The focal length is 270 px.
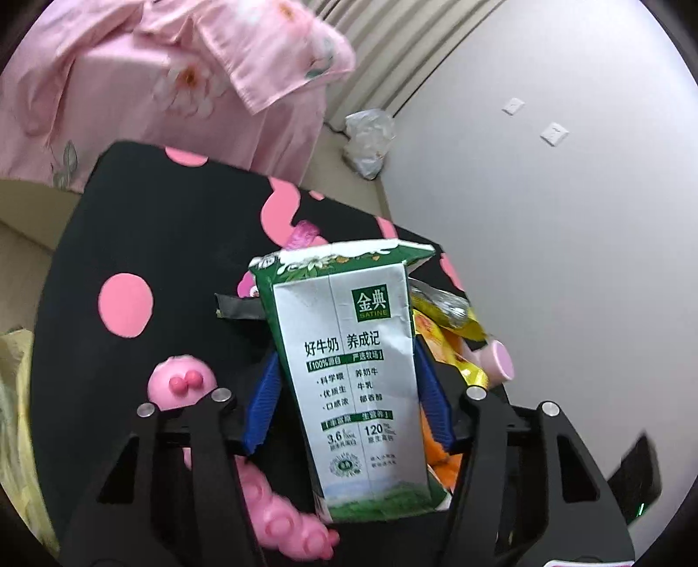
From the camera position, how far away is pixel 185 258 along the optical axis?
0.548ft

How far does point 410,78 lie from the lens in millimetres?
1578

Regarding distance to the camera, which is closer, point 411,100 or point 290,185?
point 290,185

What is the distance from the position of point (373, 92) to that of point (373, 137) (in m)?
0.556

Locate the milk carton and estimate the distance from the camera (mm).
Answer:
(354, 375), 102 mm

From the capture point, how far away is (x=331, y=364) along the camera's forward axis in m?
0.102

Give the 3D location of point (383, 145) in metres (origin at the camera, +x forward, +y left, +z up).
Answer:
(1.562, -0.244, 0.854)

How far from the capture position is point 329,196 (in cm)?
133.0

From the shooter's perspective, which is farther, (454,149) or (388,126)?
(388,126)

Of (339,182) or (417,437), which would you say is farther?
(339,182)

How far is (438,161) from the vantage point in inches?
47.97

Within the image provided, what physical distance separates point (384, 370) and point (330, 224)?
22.2 centimetres

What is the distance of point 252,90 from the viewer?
0.672 ft

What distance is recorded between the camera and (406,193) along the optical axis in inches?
54.71

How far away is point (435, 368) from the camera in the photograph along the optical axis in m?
0.092

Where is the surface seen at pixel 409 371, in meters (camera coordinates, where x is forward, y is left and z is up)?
(0.101, -0.026, -0.037)

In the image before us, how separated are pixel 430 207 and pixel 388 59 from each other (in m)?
1.297

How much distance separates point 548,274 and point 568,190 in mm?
280
